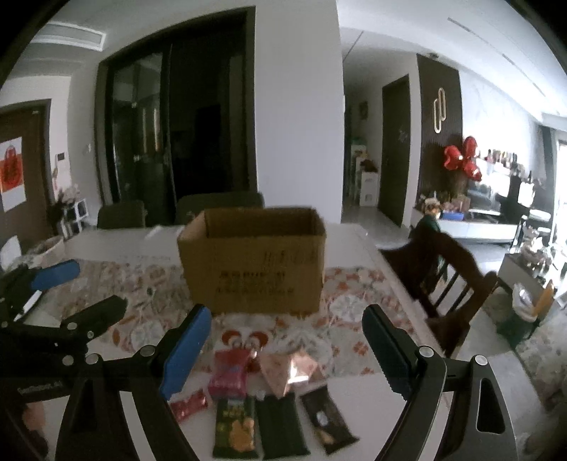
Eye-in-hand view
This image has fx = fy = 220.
(1) Between point column 275, row 140 and the dark bar seen at column 328, row 420, which is at greater depth? Return JSON.
Solution: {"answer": "point column 275, row 140"}
(2) Between the open cardboard box seen at column 253, row 264 and the green packet seen at column 235, row 429, which is at greater depth? Return JSON.
Solution: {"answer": "open cardboard box"}
(3) Between point column 266, row 119 and point column 127, row 364, which is at greater depth? Return JSON.
Solution: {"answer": "point column 266, row 119"}
(4) Between point column 117, row 306 and point column 331, row 367, which is at greater depth? Return JSON.
Solution: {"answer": "point column 331, row 367"}
(5) Between point column 404, row 230 and point column 417, row 226, which is at greater depth? Return JSON.
Solution: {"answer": "point column 404, row 230"}
(6) Measure the open cardboard box seen at column 253, row 264 to point column 404, row 230, straight line. Use centimetres. No need to be exact. Return JSON.
Solution: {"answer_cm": 270}
